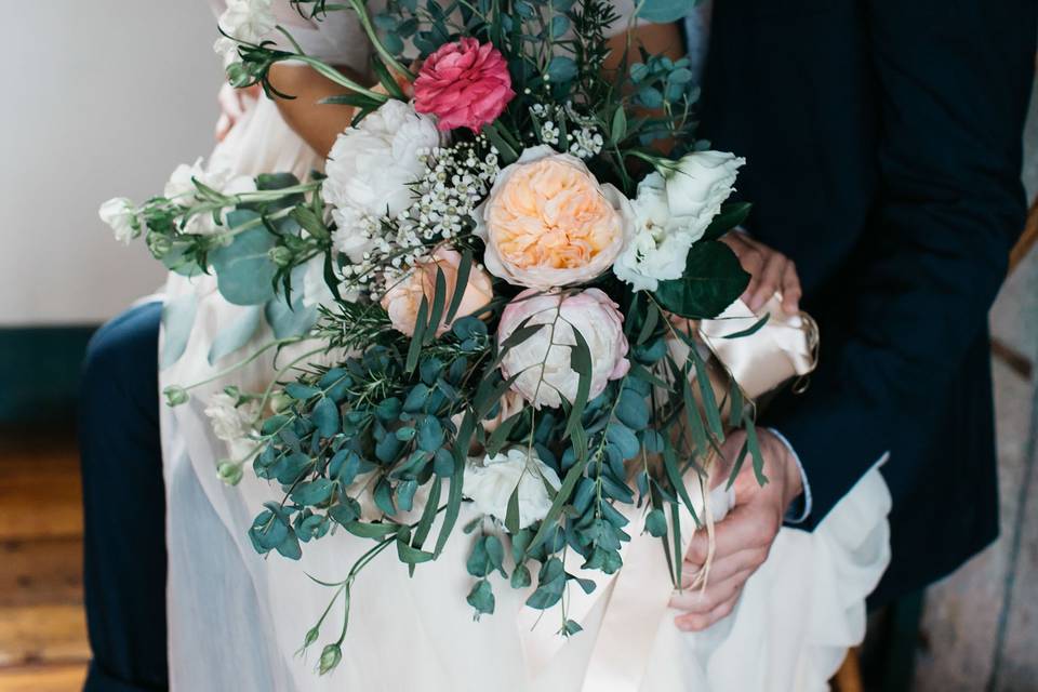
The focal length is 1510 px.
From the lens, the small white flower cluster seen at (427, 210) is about 895mm away.
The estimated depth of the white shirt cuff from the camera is 1115mm.
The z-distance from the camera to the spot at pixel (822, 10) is 1187mm.
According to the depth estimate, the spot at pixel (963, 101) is 1132mm from the camera.
